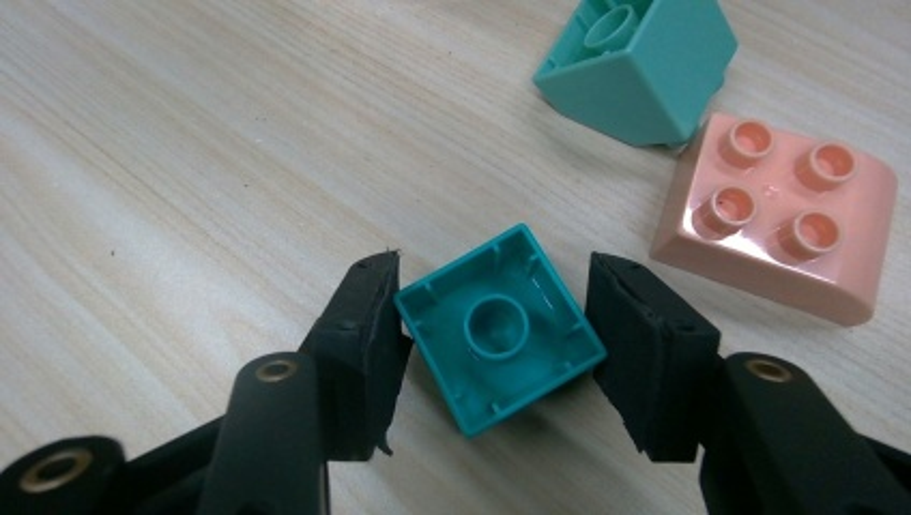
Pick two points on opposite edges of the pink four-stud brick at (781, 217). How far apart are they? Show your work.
Actual size ≈ 3.6 cm
Endpoints: (757, 294), (806, 138)
Size in pixels = √((806 − 757)² + (294 − 138)²) = 164 px
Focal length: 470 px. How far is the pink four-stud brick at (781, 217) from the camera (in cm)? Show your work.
Distance = focal length × actual size ÷ size in pixels = 470 × 3.6 ÷ 164 = 10.3 cm
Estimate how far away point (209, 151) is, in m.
0.14
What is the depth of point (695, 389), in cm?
6.9
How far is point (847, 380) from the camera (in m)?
0.11
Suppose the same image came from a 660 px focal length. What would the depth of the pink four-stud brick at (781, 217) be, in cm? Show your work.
Distance = focal length × actual size ÷ size in pixels = 660 × 3.6 ÷ 164 = 14.5 cm
